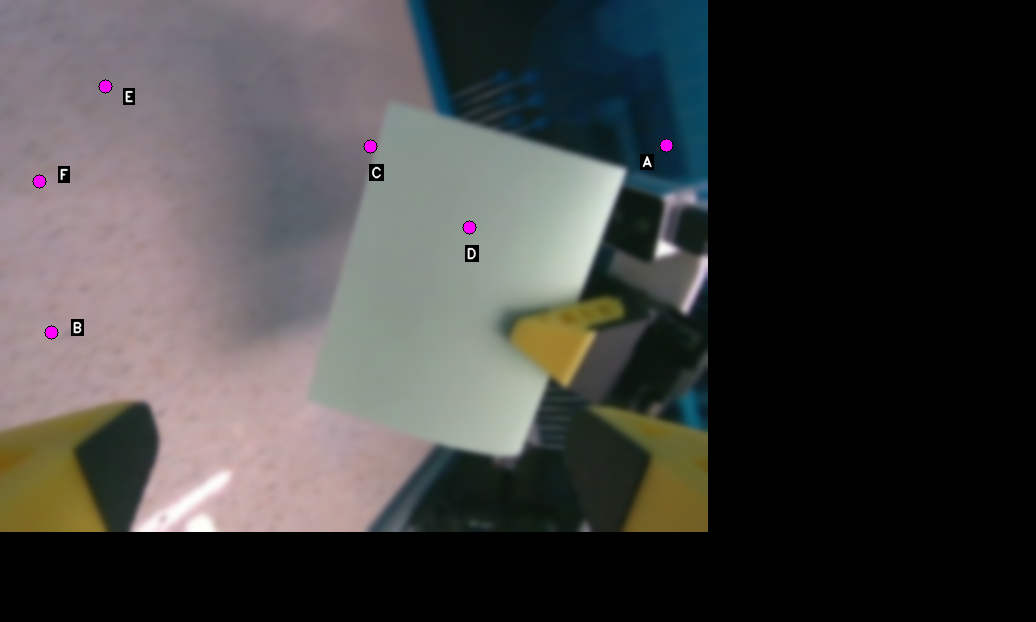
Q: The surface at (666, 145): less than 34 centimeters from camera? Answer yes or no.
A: no
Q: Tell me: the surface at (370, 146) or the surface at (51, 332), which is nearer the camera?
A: The surface at (51, 332).
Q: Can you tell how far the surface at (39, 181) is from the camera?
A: I'd estimate 24.3 centimeters.
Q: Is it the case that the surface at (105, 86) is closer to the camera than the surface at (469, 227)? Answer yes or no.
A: no
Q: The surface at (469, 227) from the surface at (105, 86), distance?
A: It comes to 25.2 centimeters.
